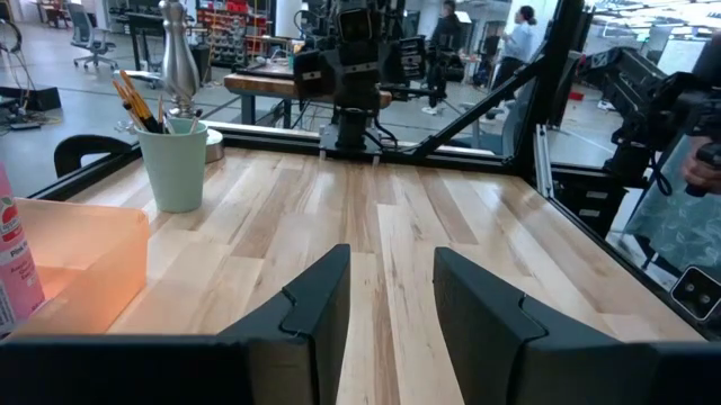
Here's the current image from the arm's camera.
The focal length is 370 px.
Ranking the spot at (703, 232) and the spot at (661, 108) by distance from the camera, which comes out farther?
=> spot at (703, 232)
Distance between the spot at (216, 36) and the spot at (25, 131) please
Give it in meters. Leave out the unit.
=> 1.92
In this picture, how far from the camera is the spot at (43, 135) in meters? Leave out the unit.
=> 3.10
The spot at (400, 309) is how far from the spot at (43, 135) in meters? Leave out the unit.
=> 3.97
